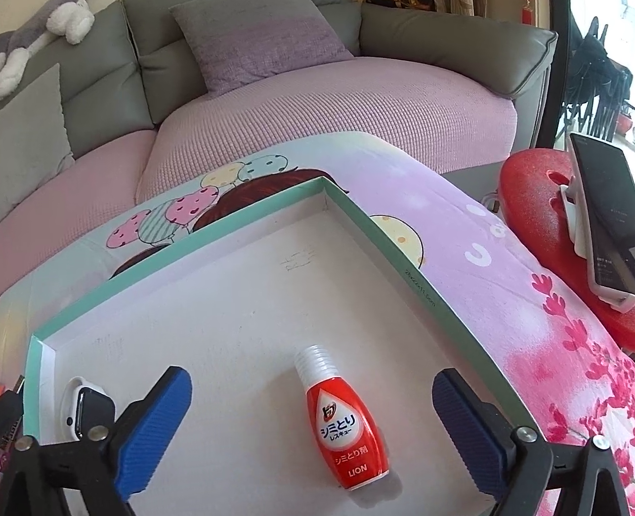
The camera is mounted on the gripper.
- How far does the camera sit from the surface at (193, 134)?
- 18.2 in
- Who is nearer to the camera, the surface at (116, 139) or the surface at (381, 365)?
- the surface at (381, 365)
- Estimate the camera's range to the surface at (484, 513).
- 3.5 in
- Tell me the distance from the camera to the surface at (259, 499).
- 4.4 in
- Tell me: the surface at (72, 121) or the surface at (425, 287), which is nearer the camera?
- the surface at (425, 287)
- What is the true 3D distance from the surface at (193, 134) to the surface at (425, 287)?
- 18.5 in
